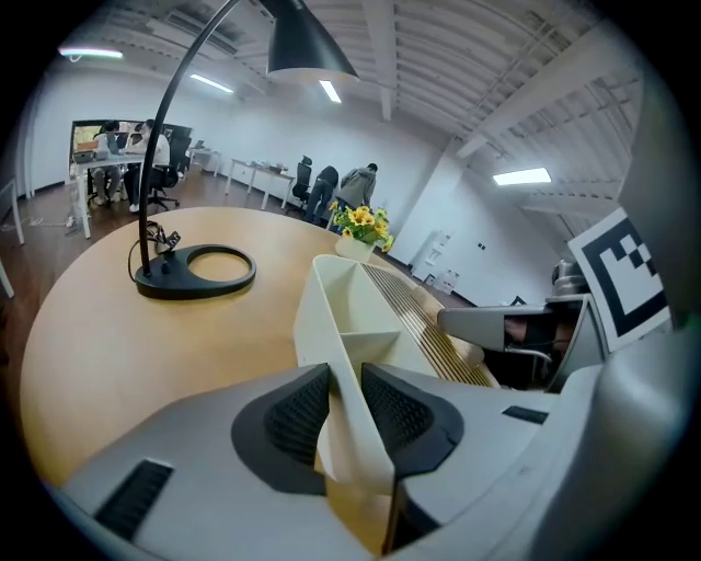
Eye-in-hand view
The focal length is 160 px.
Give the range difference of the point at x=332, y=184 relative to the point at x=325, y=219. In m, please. about -0.71 metres
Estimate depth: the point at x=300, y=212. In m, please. about 3.29 metres
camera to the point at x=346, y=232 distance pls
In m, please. about 0.50 metres
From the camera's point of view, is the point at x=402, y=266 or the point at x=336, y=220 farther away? the point at x=402, y=266
